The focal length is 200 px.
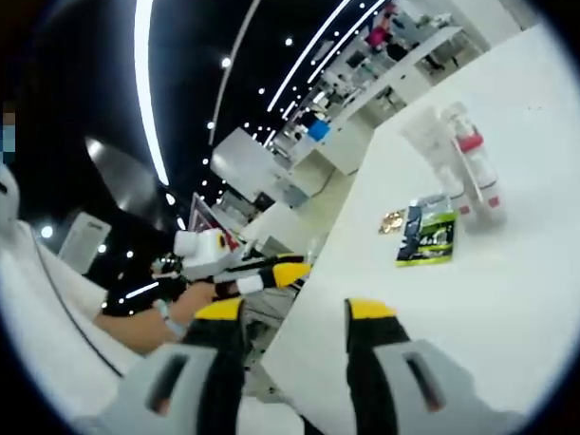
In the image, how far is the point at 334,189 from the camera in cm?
325.9

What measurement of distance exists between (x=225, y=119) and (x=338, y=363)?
4731mm

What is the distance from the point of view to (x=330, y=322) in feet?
1.173

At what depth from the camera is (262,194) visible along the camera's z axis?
4638 millimetres

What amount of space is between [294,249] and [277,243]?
199 millimetres

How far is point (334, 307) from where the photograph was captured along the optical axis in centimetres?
38.4

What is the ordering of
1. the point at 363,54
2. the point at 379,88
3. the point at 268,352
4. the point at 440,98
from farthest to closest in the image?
the point at 363,54, the point at 379,88, the point at 440,98, the point at 268,352

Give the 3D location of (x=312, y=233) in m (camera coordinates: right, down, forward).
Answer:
(0.257, 0.177, 2.237)

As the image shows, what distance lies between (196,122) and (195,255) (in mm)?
3789

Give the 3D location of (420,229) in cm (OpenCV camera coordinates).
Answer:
(24.0, 2.3, 31.1)

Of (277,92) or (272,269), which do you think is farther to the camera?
(277,92)

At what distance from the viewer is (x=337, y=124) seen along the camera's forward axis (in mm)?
2610

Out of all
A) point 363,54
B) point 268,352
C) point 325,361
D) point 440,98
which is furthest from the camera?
point 363,54

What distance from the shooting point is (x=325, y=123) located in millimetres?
2880

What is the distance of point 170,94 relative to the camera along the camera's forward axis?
78.71 inches

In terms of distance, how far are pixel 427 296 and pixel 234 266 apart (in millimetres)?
296

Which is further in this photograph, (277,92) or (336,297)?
(277,92)

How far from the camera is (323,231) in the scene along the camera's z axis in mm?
2565

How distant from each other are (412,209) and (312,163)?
351.7 cm

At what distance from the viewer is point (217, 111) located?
3286mm

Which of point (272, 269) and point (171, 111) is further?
point (171, 111)

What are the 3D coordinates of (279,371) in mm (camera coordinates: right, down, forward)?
(-27, 353, 353)

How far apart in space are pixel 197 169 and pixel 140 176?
470.7 centimetres
